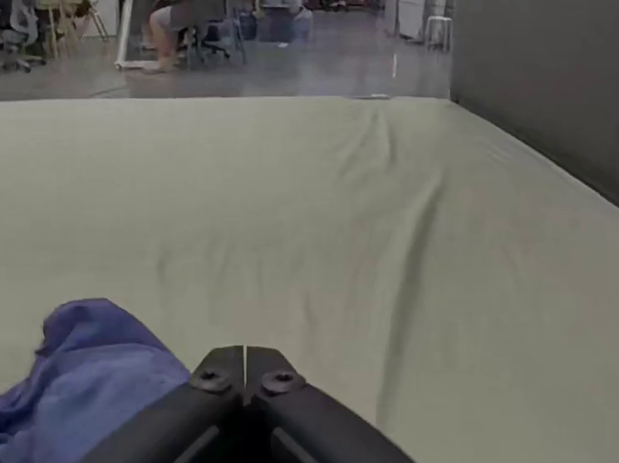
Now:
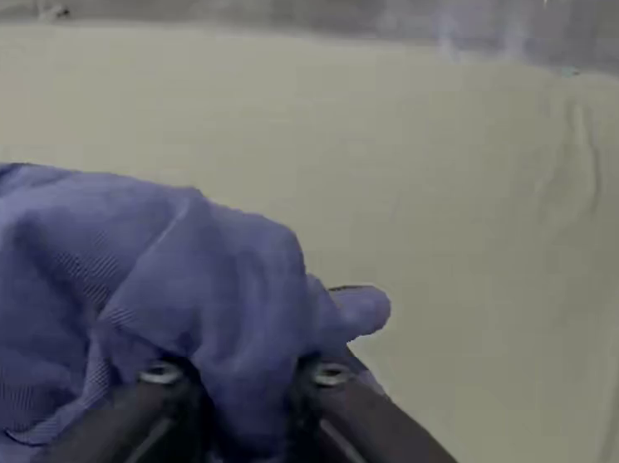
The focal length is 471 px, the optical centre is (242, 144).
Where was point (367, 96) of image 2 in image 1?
[207, 126]
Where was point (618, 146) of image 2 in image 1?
[415, 132]
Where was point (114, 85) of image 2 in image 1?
[6, 135]
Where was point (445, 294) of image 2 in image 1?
[266, 213]
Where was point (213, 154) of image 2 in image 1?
[88, 164]
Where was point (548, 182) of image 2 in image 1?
[350, 155]
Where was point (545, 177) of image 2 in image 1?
[348, 153]
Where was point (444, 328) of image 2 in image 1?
[267, 229]
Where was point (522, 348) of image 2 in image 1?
[329, 233]
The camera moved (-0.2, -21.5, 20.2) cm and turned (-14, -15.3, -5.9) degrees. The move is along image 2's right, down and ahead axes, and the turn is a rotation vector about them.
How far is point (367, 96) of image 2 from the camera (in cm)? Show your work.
Match in image 1: (207, 126)
Lens distortion: small
Without the rotation = (207, 126) rotated by (14, 15.3, 5.9) degrees = (344, 8)
Disparity in y = 8 − 96 = -88 px
Pixels from centre = 8 − 144 = -136 px
Depth = (focal length × move down − pixels from centre × move ahead) ÷ disparity = (471 × (-21.5) − (-136) × 20.2) ÷ (-88) = (-10126.5 − (-2747.2)) ÷ (-88) = -7379.3 ÷ (-88) = 83.9 cm
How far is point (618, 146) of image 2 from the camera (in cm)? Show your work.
Match in image 1: (415, 132)
Lens distortion: too large to triangulate
Estimated depth ≈ 68.2 cm
